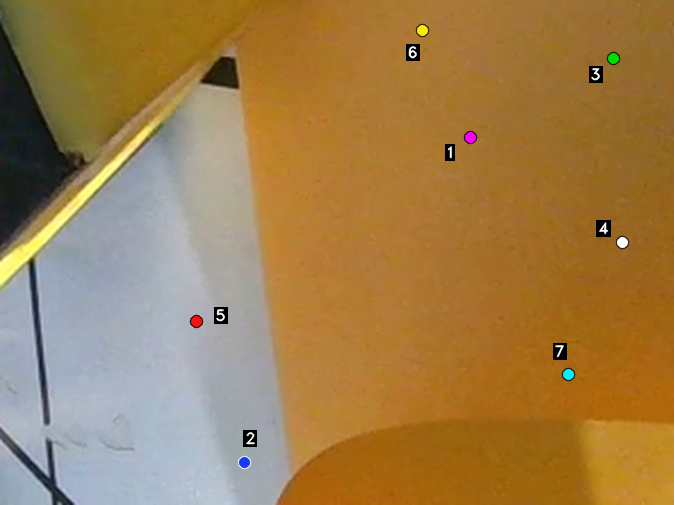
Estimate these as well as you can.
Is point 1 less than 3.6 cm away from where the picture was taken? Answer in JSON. {"value": false}
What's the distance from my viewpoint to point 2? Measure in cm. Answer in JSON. {"value_cm": 13.3}
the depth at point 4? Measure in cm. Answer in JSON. {"value_cm": 7.8}
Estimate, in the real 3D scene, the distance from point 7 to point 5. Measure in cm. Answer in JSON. {"value_cm": 6.6}
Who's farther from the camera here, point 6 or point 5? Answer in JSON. {"value": "point 5"}
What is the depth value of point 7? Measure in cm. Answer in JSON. {"value_cm": 8.5}
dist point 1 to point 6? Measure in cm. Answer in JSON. {"value_cm": 1.2}
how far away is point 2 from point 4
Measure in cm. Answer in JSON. {"value_cm": 7.3}
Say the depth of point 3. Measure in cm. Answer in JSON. {"value_cm": 7.6}
